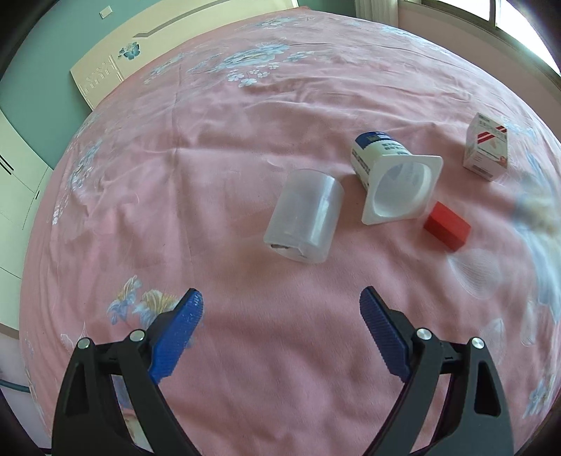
how long is the pale plastic bottle near <301, 230>
Tell me briefly.

I make the pale plastic bottle near <301, 230> about 2.7 in.

Would the pale plastic bottle near <301, 230> make it through a 0.94 in-wide passage?

No

Depth to the small red block, please. Tell me briefly.

Somewhere near 5.5 in.

Estimate the distance between the camera and the pale plastic bottle near <301, 230>. Tell me briefly.

I'd estimate 5.5 in.

